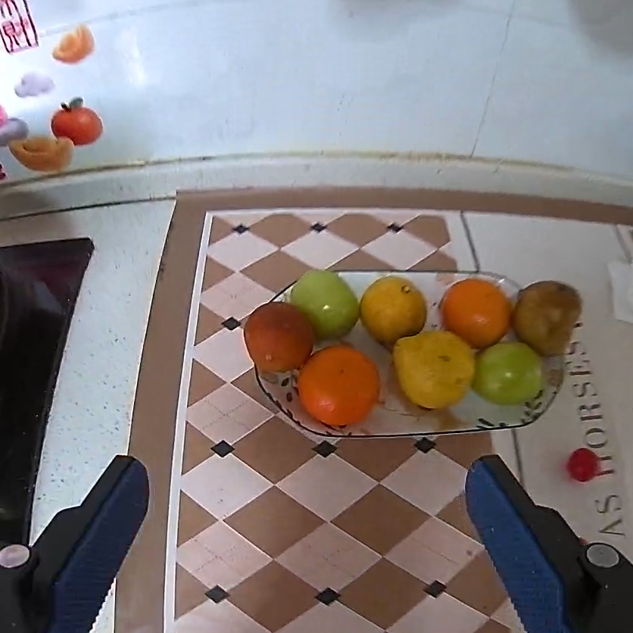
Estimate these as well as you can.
<question>Which direction should a lid resting on the brown pear near (x=547, y=316) be shifted in the image to cover the yellow pear near (x=432, y=368) instead, left or right?</question>
<answer>left</answer>
<question>Hauling the dark red fruit near (x=279, y=337) over to the brown pear near (x=547, y=316), which side of the dark red fruit near (x=279, y=337) is the leading side, left or right?</question>
<answer>right</answer>
<question>Is the yellow pear near (x=432, y=368) less or more of a hazard to an arm working on the right side of the view than to one on the left?</question>
<answer>more</answer>
